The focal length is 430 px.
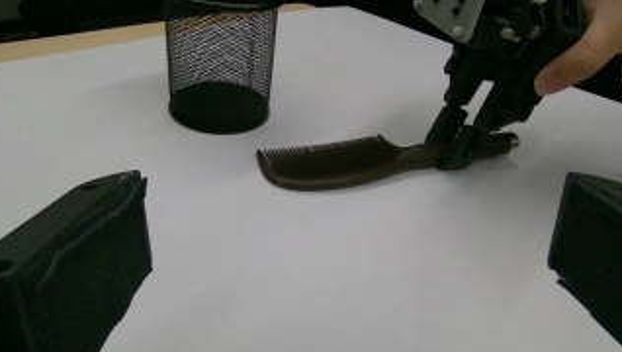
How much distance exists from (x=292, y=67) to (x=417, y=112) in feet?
0.48

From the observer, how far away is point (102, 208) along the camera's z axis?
7.7cm

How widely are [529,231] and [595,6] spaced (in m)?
0.15

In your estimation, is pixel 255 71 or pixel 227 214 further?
pixel 255 71

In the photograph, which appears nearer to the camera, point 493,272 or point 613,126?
point 493,272

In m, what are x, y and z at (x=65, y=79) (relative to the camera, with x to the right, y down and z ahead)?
(-0.212, -0.084, 0.374)

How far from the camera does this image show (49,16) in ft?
3.50

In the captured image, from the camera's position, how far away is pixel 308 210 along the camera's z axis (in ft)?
0.91

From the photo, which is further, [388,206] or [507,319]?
[388,206]

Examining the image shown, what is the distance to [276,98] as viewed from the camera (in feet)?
1.31

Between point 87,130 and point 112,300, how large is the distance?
0.28 m

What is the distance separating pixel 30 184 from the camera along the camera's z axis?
259 mm

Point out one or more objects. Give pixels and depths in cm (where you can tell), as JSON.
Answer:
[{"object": "comb", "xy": [339, 161], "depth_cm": 31.4}, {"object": "mesh cup", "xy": [220, 53]}]

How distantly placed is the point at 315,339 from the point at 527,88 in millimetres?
208

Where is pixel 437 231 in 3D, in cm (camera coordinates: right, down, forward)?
(8.3, 3.7, 27.6)

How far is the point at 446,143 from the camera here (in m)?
0.34

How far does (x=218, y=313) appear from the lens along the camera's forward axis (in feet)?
0.67

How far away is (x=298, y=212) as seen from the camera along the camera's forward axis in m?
0.27
